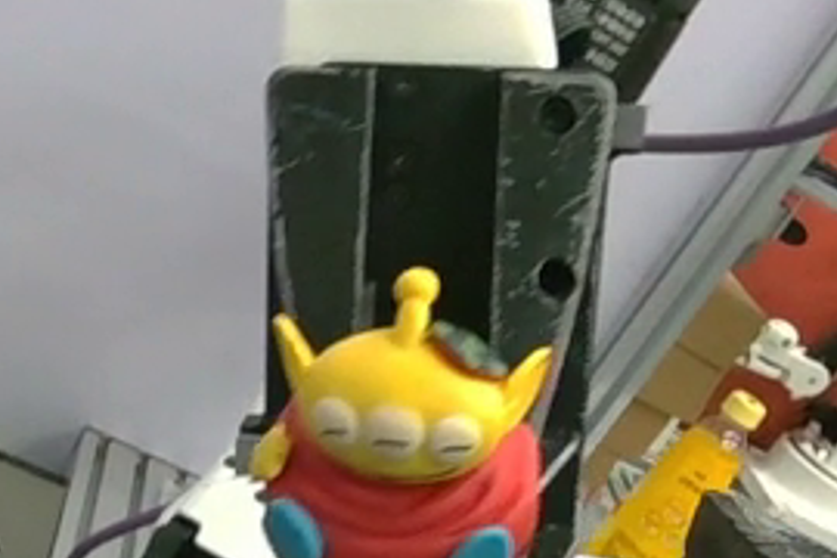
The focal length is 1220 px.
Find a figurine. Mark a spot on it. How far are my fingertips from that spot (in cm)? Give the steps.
Where the fingertips would meet: pixel (333, 527), depth ≈ 14.9 cm
Figurine: pixel (404, 463), depth ≈ 15.9 cm
Ahead = object depth - fingertip depth = 15.9 - 14.9 = 1.0 cm
Right of the fingertips ≈ 0.9 cm
Down from the fingertips ≈ -0.7 cm
Straight-line distance = sqrt(ahead^2 + right^2 + down^2) = sqrt(1.0^2 + 0.9^2 + (-0.7)^2) = 1.5 cm
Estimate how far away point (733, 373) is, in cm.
127.2
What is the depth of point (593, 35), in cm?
30.9
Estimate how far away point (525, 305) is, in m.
0.23
